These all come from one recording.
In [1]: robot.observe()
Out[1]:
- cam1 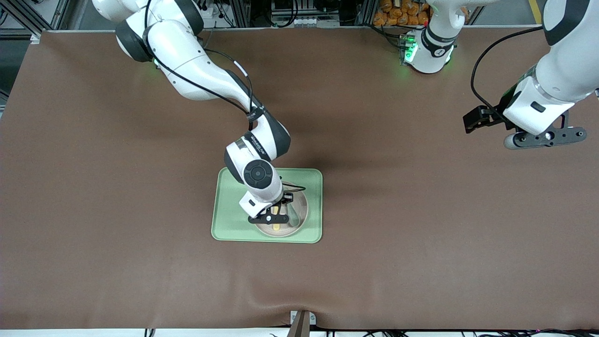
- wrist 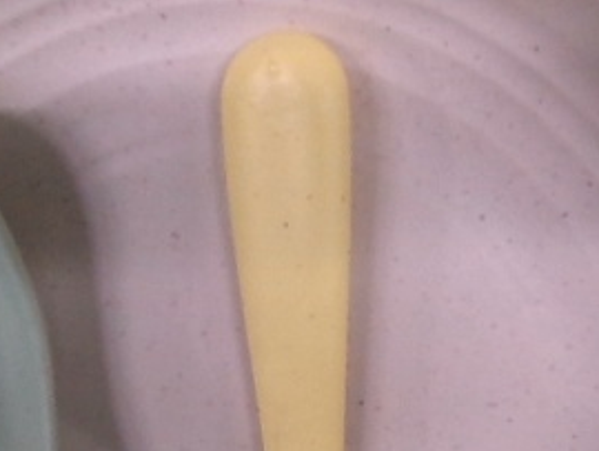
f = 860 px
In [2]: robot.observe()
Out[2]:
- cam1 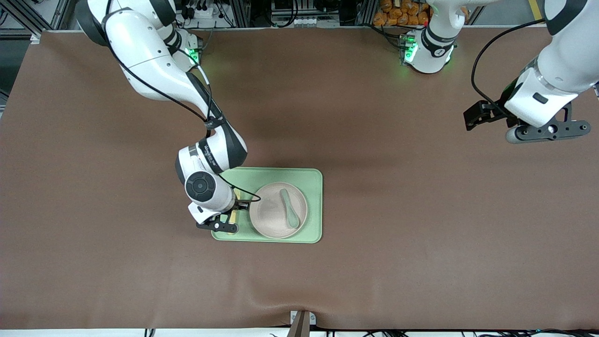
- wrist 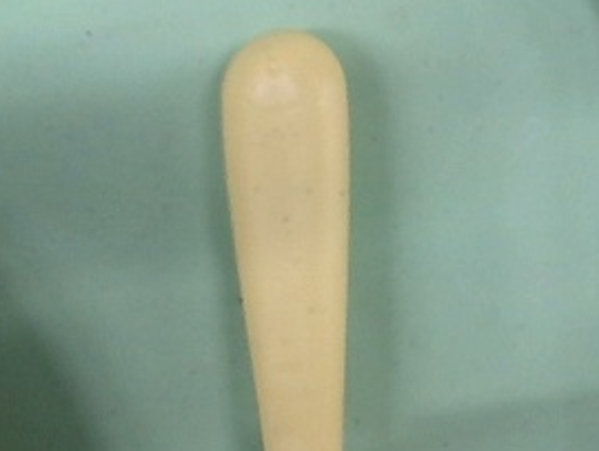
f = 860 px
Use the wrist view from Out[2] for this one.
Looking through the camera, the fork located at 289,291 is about 5.7 in away.
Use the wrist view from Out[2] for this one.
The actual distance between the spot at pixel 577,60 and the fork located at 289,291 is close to 2.6 in.
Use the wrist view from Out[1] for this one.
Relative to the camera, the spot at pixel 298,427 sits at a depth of 5.9 in.
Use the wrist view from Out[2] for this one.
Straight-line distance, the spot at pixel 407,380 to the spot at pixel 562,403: 1.2 in.
